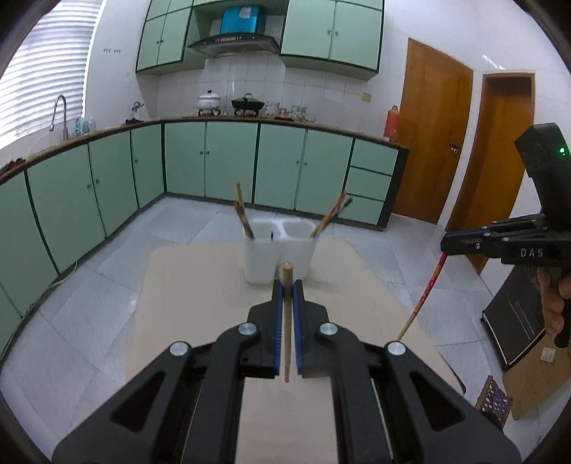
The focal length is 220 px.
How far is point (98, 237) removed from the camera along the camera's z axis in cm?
110.7

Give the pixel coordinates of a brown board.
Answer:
(531,377)

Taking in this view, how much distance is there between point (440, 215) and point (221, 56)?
311.8cm

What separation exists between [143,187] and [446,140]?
3079 millimetres

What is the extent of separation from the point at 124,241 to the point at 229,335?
1.672m

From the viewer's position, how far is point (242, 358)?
0.069 metres

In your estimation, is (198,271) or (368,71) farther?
(368,71)

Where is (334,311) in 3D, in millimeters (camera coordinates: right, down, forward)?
(97, 158, 424)

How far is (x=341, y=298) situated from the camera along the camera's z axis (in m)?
0.457

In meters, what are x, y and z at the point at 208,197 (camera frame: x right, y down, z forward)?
(-0.730, -0.343, 1.934)

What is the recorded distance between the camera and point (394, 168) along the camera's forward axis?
1564 millimetres

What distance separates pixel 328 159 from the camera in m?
1.619

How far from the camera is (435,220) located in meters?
2.282

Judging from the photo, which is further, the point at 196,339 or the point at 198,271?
the point at 198,271

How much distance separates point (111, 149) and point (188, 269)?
1349mm

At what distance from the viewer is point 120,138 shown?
1.145 meters

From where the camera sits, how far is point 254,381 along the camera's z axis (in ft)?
0.915

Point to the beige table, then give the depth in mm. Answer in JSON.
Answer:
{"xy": [199, 285], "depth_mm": 435}

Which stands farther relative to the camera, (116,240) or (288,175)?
(288,175)

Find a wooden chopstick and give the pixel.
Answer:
(286, 321)
